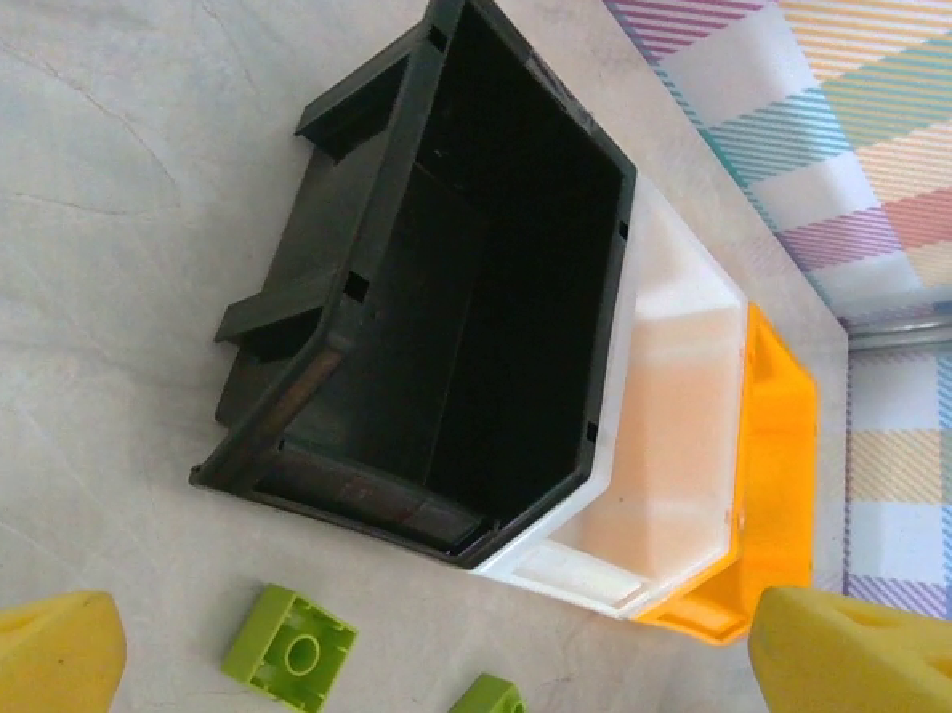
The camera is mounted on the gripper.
Along the gripper's forward direction, how far do the fingertips have left to the black container at pixel x=412, y=398? -> about 17.7 centimeters
how far away is the orange-yellow container at pixel x=712, y=608 from the camera in this shot -> about 36.0 centimeters
lateral offset of the lime green brick at pixel x=290, y=648 from the gripper fingers? -> 4.6 centimeters left
Is the gripper going to be short of the lime green brick at pixel x=290, y=648 even after moving 5 centimeters in the direction it points? Answer yes or no. -> yes
does the gripper's pointing line pass within 2.8 centimeters of the black container at pixel x=412, y=398
Answer yes or no. -> no
From the jaws, how far left or right is the orange-yellow container at pixel x=712, y=608? -> 16.2 centimeters right
